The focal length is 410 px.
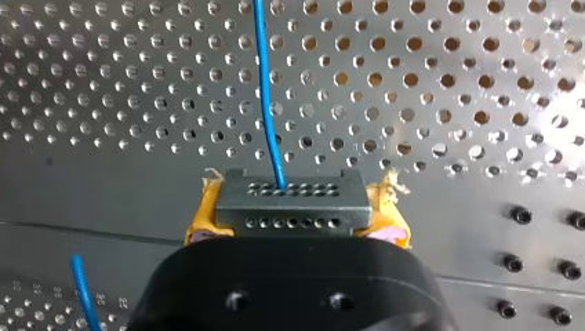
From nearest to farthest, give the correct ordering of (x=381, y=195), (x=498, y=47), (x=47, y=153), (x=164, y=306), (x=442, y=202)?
(x=164, y=306), (x=381, y=195), (x=498, y=47), (x=442, y=202), (x=47, y=153)

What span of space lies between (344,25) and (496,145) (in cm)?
11.0

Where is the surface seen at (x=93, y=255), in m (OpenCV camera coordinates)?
(-0.151, 0.066, 0.318)

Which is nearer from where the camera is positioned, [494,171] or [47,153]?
[494,171]

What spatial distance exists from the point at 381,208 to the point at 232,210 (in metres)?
0.04

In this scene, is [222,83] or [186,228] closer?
[222,83]

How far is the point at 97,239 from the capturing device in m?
0.31

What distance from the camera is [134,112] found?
28.3 cm

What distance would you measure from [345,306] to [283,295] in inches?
0.45

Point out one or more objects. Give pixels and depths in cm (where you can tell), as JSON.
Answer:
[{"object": "blue cable", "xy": [265, 90]}, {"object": "connector", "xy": [290, 196], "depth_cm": 11.8}]

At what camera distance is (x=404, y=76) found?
9.37 inches

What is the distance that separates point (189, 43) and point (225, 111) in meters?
0.05

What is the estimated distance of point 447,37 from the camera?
0.23 m

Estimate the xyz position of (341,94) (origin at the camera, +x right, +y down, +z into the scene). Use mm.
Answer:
(30, -45, 248)

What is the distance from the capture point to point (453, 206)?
0.25 metres

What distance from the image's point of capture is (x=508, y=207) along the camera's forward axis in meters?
0.24

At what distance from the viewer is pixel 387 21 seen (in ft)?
0.77

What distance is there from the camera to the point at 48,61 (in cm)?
29.1
